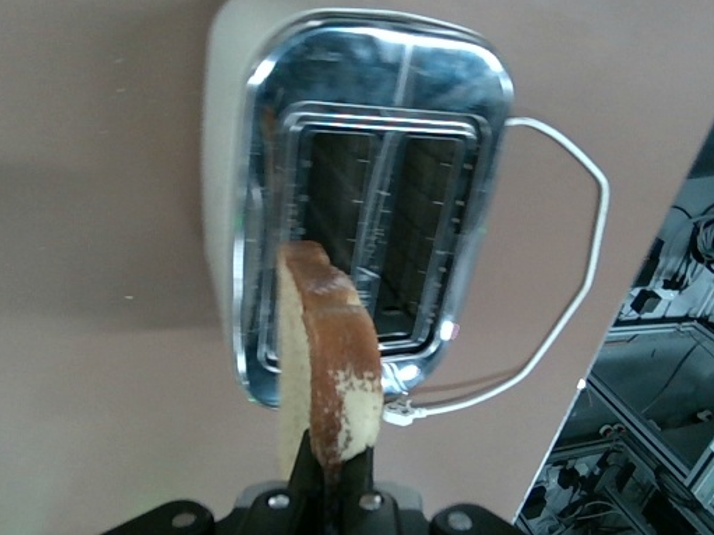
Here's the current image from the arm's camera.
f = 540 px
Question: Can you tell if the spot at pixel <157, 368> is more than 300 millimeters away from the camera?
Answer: Yes.

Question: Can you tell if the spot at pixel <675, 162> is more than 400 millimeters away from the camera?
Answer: Yes.

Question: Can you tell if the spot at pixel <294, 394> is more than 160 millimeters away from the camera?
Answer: Yes.

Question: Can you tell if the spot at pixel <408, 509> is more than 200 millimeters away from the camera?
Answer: No.

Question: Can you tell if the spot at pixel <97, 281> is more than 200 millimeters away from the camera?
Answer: Yes.

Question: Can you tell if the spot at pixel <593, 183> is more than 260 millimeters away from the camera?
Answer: Yes.

